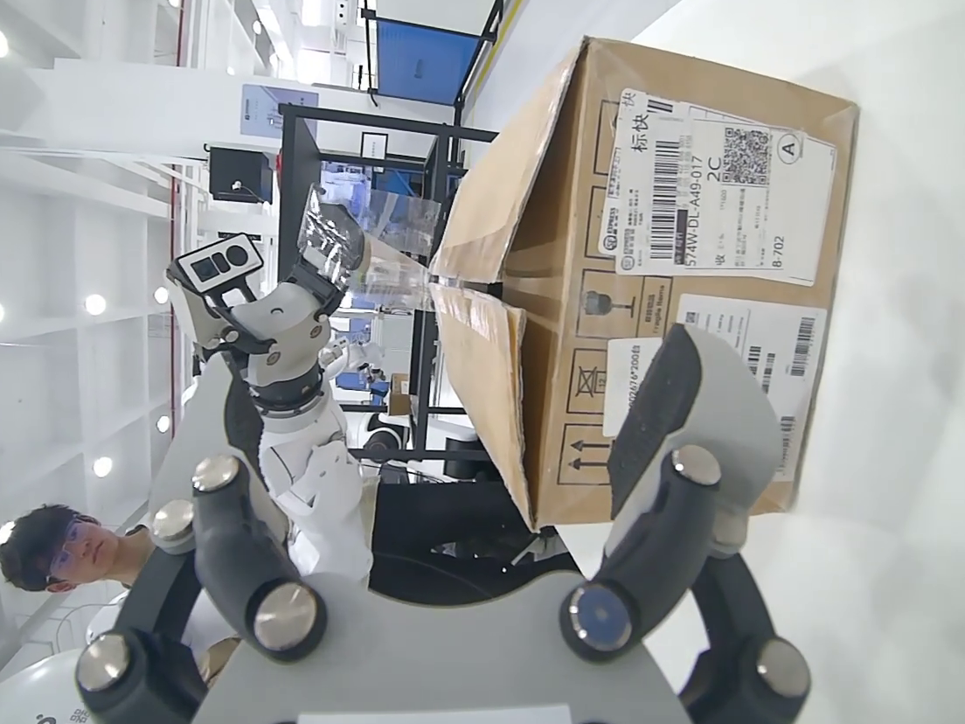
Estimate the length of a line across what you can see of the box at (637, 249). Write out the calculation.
True span ≈ 23.5 cm
Edges: (590, 521), (671, 54)
Span in the image = sqrt((671 - 590)^2 + (521 - 54)^2) = 474 px
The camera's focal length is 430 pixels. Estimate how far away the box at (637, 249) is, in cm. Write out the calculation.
Distance from the camera = focal length * true span / span in the image = 430 * 23.5 / 474 = 21.3 cm
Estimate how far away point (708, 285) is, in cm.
21.2
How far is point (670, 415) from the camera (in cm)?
8.2
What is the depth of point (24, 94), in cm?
318.3
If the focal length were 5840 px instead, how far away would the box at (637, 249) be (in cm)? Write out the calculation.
Distance from the camera = focal length * true span / span in the image = 5840 * 23.5 / 474 = 289.5 cm
